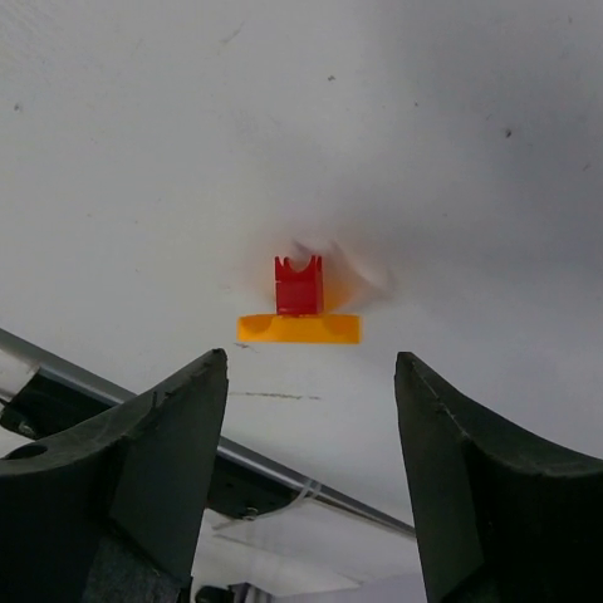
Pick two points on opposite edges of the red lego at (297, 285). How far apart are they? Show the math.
Real size ~ 1.8 cm
Endpoints: (275, 285), (322, 285)
Size in the image = 322 - 275 = 47 px
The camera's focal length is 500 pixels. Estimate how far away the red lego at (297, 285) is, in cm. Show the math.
Distance = focal length * real size / size in the image = 500 * 1.8 / 47 = 19.1 cm
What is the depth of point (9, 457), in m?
0.072
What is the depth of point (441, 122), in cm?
15.5
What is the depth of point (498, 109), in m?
0.150
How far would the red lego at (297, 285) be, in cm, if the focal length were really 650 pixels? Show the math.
Distance = focal length * real size / size in the image = 650 * 1.8 / 47 = 24.9 cm
